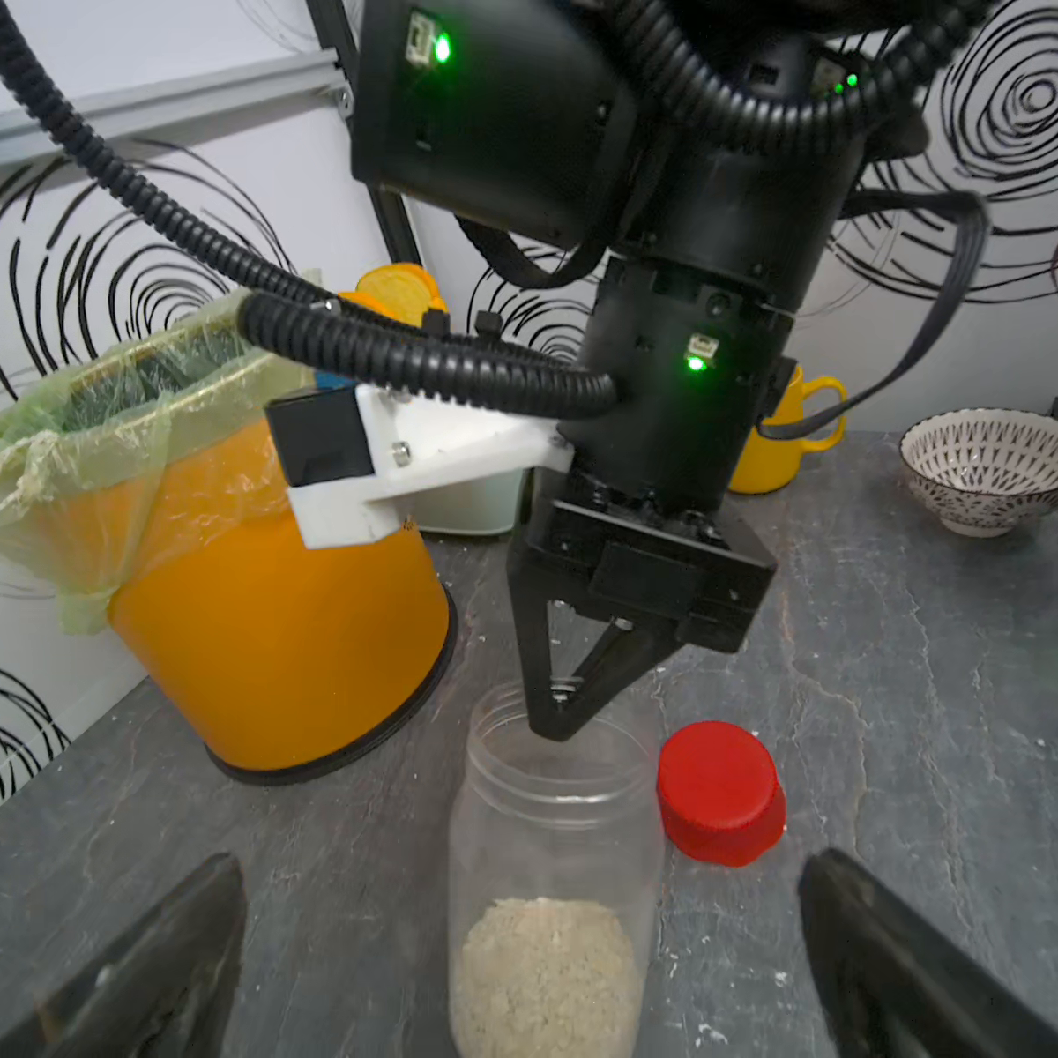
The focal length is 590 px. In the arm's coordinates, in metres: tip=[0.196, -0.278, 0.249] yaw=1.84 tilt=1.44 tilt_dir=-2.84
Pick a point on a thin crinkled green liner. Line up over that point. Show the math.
Thin crinkled green liner: at (85, 457)
Spot straight below the gripper: below the picture
Error right in the picture ≈ -0.221 m
Error up in the picture ≈ 0.214 m
Picture right, in the arm's axes = (cos(yaw), sin(yaw)) = (cos(1.84), sin(1.84)) = (-0.266, 0.964)
Picture up, in the arm's axes = (-sin(yaw), cos(yaw)) = (-0.964, -0.266)
Move = error right × picture right + error up × picture up = -0.221 × (-0.266, 0.964) + 0.214 × (-0.964, -0.266) = (-0.148, -0.270) m
Goal = tip + move = (0.196, -0.278) + (-0.148, -0.270) = (0.048, -0.548) m
Distance to move = √((-0.148)² + (-0.270)²) = 0.308 m
Lined up to begin with (within 0.02 m)? 0.308 ≥ 0.02, so no
